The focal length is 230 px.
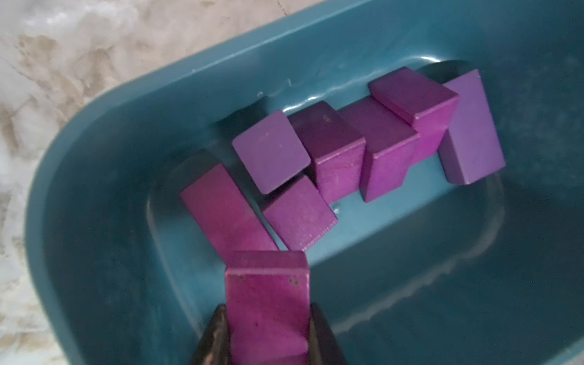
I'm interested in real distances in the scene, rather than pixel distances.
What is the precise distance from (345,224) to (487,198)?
96 mm

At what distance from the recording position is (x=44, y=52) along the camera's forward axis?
0.113 metres

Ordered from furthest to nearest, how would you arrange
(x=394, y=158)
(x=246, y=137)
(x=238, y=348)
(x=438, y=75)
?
(x=438, y=75) > (x=394, y=158) > (x=246, y=137) > (x=238, y=348)

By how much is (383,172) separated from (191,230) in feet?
0.362

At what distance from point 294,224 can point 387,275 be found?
84mm

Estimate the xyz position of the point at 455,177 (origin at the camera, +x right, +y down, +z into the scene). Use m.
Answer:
(0.098, -0.003, 0.151)

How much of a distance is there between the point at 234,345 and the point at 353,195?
0.342ft

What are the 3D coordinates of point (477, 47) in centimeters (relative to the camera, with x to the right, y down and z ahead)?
(9.8, -6.7, 13.4)

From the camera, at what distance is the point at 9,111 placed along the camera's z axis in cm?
11.0

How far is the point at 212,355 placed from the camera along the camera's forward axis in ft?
0.206

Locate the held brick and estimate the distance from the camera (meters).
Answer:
(266,292), 0.077 meters

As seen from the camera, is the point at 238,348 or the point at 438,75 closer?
the point at 238,348

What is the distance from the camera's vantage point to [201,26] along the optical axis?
0.426ft

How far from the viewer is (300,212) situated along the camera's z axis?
0.118 m

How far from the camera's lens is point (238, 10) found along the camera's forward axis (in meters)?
0.134

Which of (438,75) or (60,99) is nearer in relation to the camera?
(60,99)

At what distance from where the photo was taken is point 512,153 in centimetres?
14.4

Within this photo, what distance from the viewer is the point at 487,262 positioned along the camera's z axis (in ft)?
0.524
